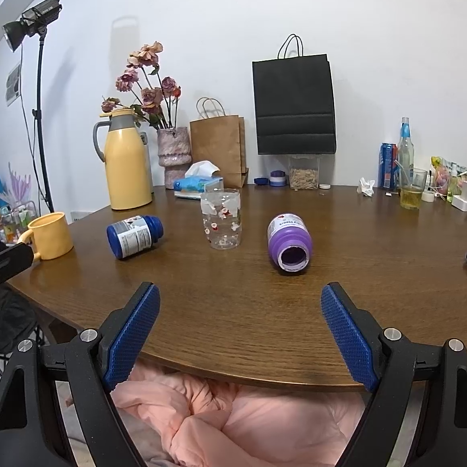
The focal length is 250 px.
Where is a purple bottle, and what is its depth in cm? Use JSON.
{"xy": [290, 240], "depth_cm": 32.1}
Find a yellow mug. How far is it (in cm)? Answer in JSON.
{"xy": [48, 233], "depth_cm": 38.6}
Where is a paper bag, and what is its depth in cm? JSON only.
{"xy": [216, 137], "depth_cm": 87.5}
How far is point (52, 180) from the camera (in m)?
1.30
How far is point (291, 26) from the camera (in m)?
0.70
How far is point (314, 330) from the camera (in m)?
0.23
